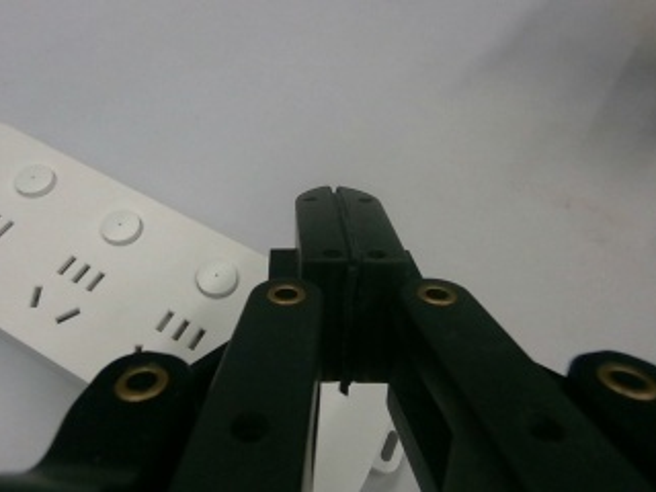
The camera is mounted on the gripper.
Question: Moving sideways, through which edge could the round button at <121, 228> leave the frame after the shorter trip: right or left?
Answer: left

Question: If this photo were rotated 180 degrees, would the round button at <121, 228> end up right of centre?
Answer: yes

Question: Suppose a robot must pull the power strip, not push it, so it ends up further off-centre in the image. Which side of the power strip should the gripper hold, left or right?
Answer: left

